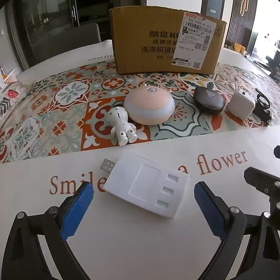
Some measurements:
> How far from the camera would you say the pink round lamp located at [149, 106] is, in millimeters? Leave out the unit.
161
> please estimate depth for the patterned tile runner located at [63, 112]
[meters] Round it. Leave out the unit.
0.20
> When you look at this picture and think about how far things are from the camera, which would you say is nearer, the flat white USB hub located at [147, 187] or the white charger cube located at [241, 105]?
flat white USB hub
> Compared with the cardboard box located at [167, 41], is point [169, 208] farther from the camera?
No
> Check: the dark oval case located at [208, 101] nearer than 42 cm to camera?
Yes
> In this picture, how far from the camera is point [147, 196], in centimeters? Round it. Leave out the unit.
11
